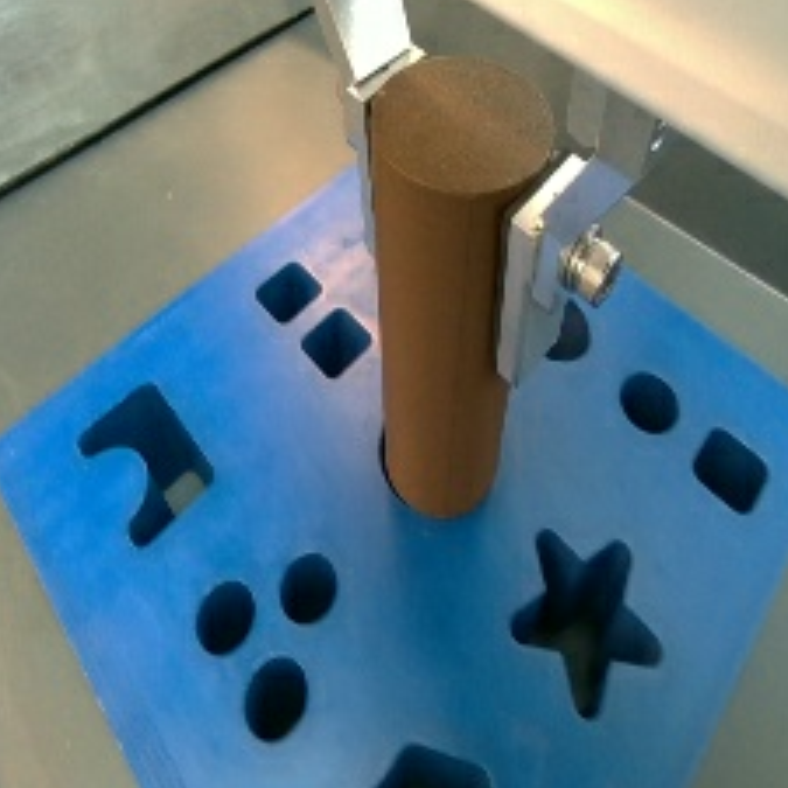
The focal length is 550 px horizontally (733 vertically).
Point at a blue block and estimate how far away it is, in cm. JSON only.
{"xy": [278, 649], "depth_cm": 16.5}
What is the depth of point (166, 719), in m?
0.155
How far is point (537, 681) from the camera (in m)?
0.161
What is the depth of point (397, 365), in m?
0.142
